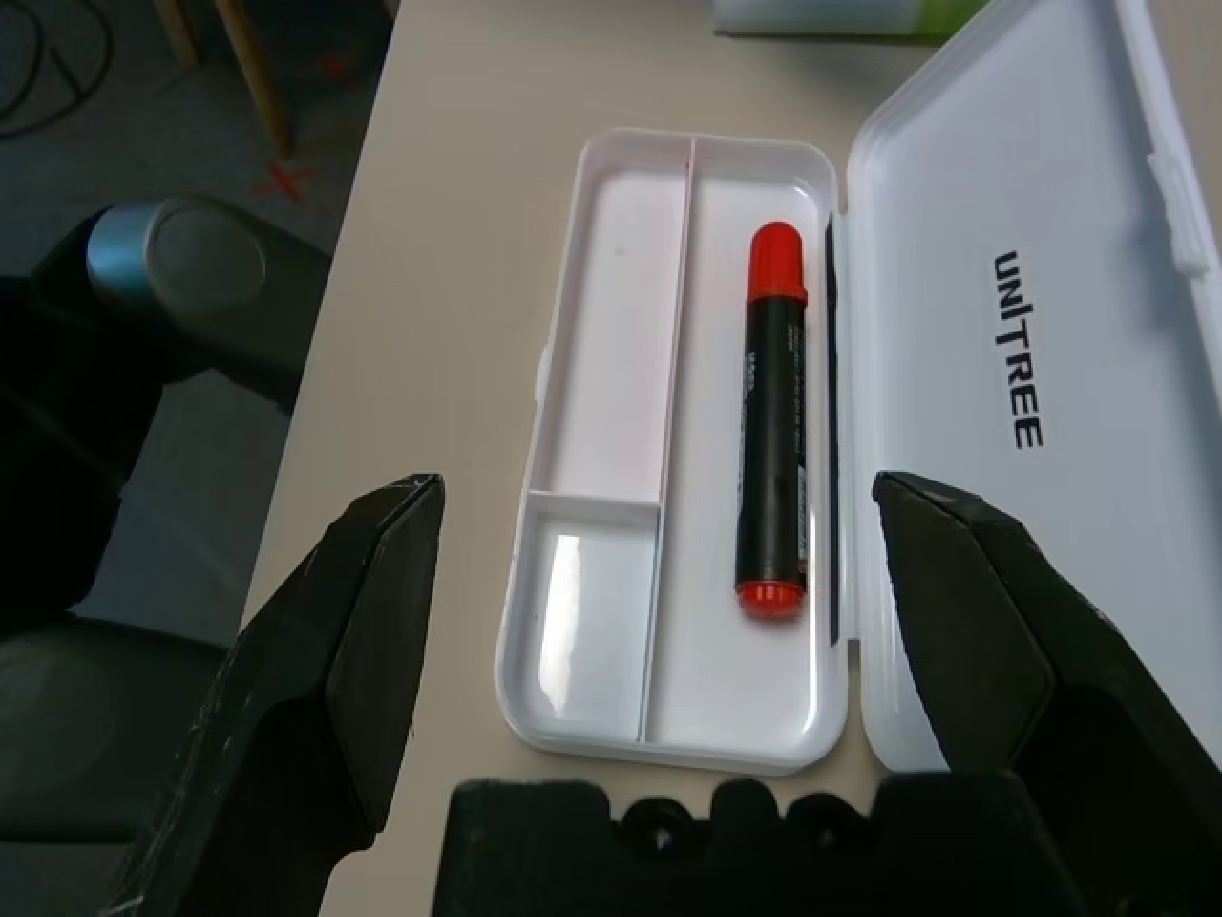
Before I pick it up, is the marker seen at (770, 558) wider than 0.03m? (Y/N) N
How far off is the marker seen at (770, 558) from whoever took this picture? The camera is 19cm from the marker seen at (770, 558).
